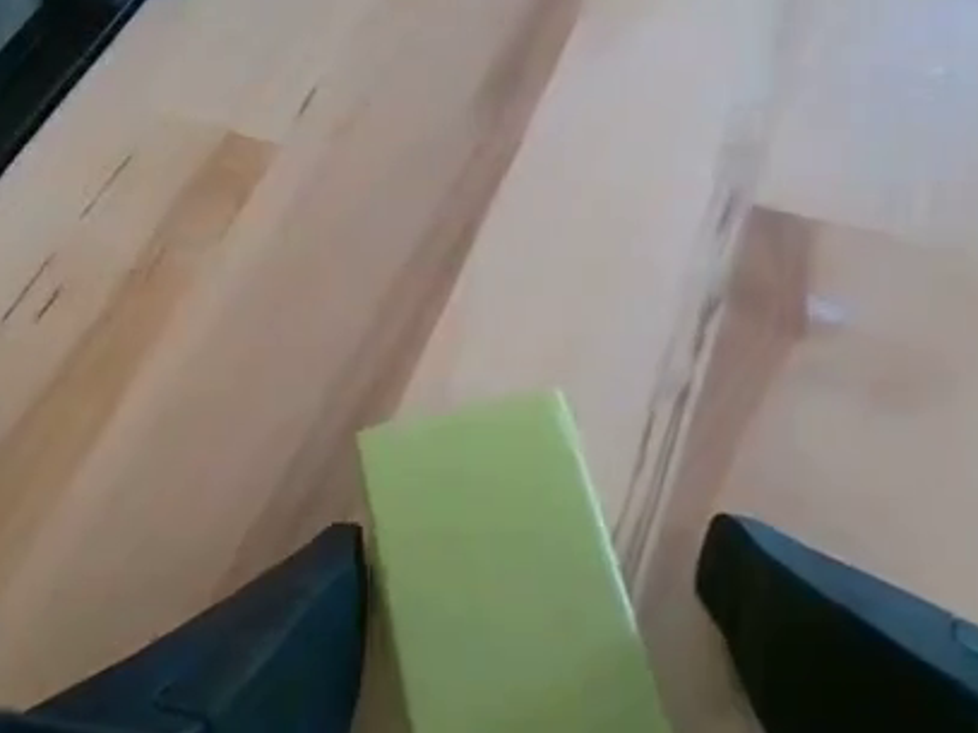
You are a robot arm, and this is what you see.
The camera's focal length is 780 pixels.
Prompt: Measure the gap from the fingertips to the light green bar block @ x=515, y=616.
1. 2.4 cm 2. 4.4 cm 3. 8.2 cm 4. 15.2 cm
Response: 1

